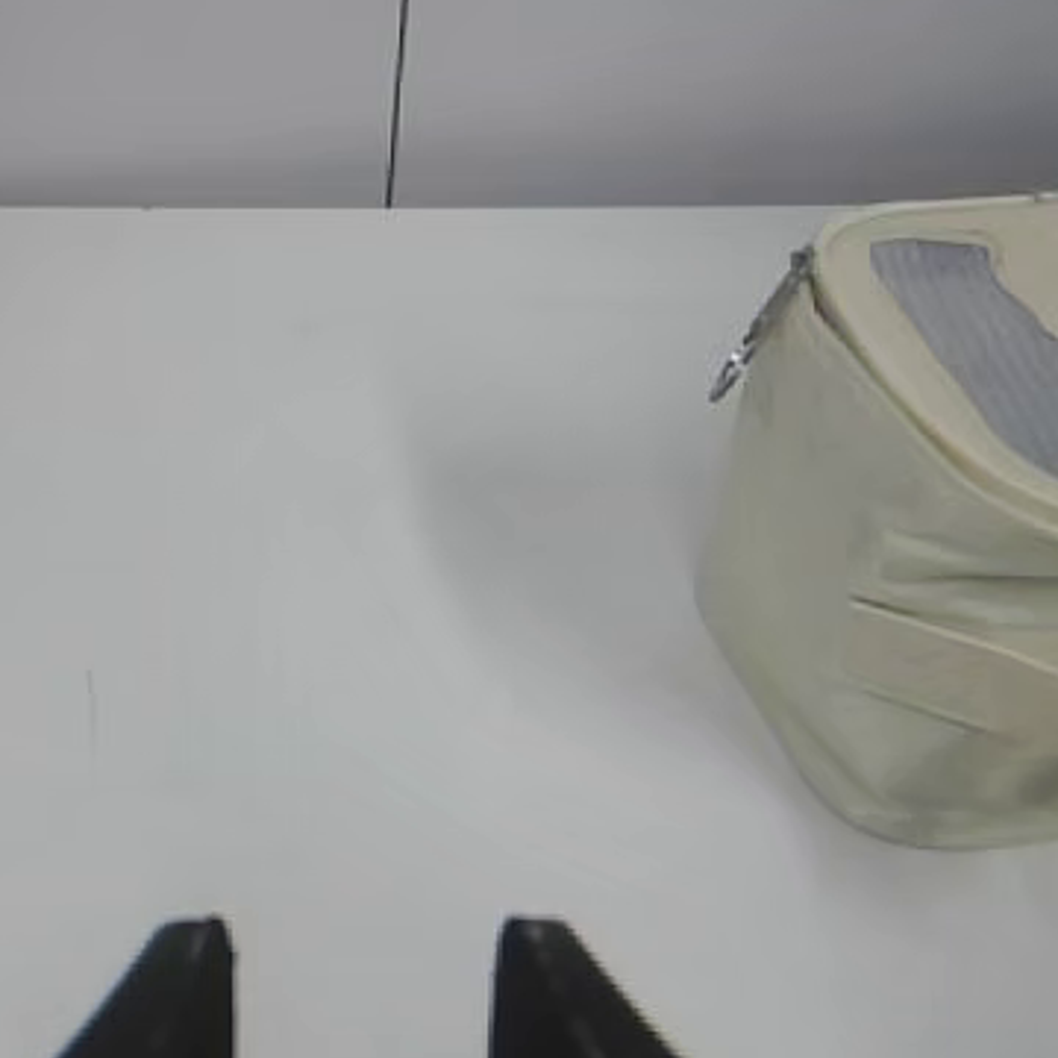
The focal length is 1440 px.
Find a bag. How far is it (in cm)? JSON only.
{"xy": [977, 612], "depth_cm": 35.8}
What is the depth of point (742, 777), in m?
0.431
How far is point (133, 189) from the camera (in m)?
0.663
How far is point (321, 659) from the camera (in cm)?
45.5
